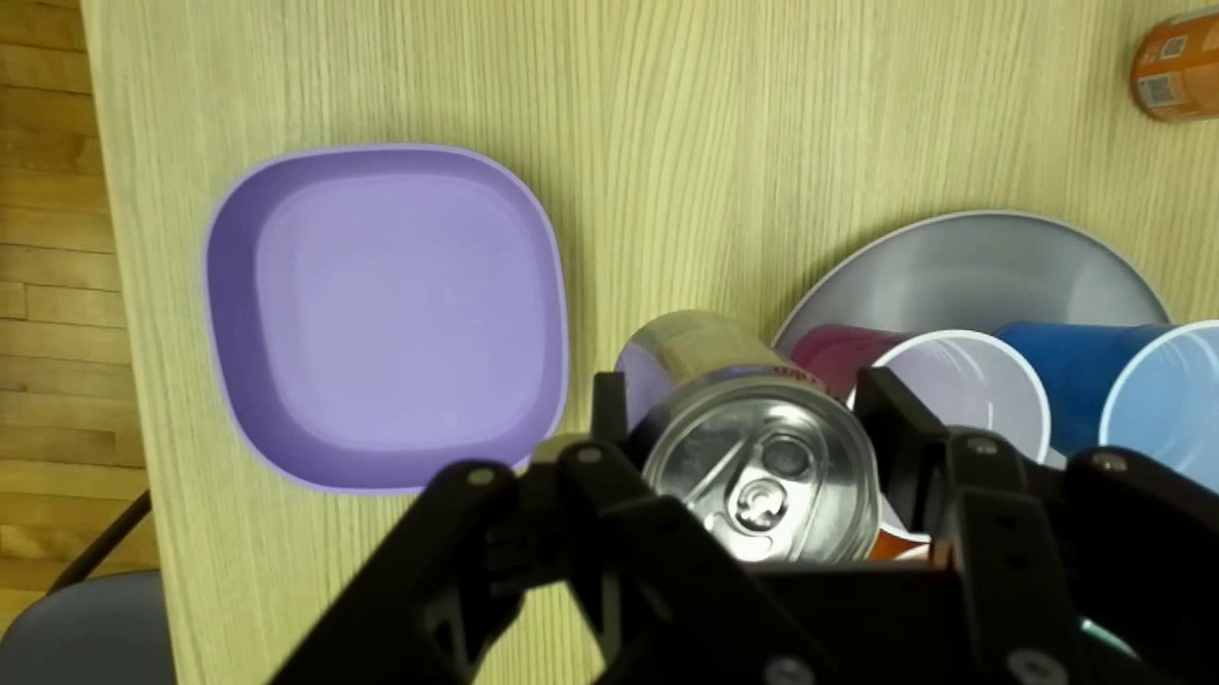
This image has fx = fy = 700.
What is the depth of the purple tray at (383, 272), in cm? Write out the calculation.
Real size ≈ 18.6 cm
Edges: (212, 336), (564, 299)
Size in pixels = sqrt((564 - 212)^2 + (336 - 299)^2) = 354 px
Distance = focal length * real size / size in pixels = 700 * 18.6 / 354 = 36.8 cm
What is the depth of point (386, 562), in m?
0.097
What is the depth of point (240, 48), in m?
0.367
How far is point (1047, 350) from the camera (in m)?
0.347
